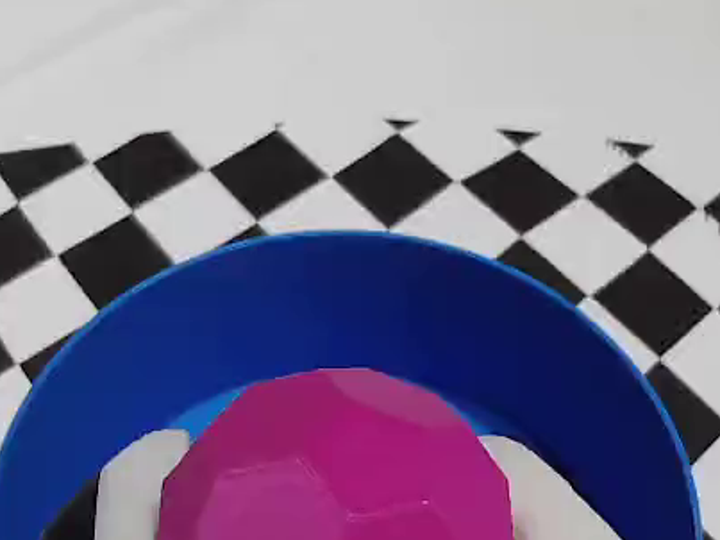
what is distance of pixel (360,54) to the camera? Roughly 24.2 centimeters from the viewpoint.
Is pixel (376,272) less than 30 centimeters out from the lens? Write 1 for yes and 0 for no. 1
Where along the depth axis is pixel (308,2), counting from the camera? Roughly 25.6 centimeters.
